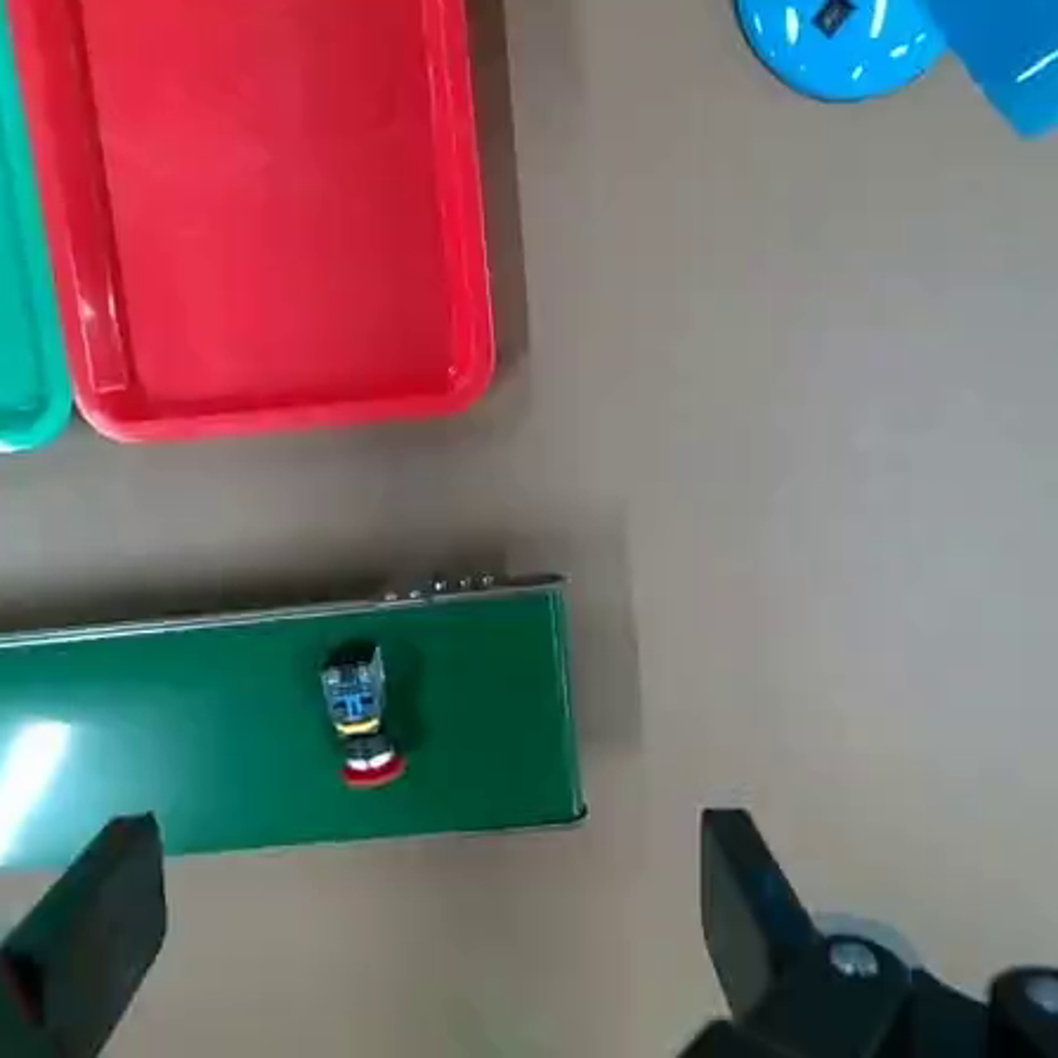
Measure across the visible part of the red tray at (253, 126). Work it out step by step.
Physical size: about 26.2 cm
Edges: (41, 187), (476, 145)
Apparent size = sqrt((476 - 41)^2 + (187 - 145)^2) = 437 px
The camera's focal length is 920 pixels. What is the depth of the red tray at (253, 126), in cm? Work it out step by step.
Depth = focal length * physical size / apparent size = 920 * 26.2 / 437 = 55.2 cm
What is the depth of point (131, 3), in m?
0.55
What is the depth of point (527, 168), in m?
0.57
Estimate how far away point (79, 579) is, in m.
0.62
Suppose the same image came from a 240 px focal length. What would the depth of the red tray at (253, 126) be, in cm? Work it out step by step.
Depth = focal length * physical size / apparent size = 240 * 26.2 / 437 = 14.4 cm
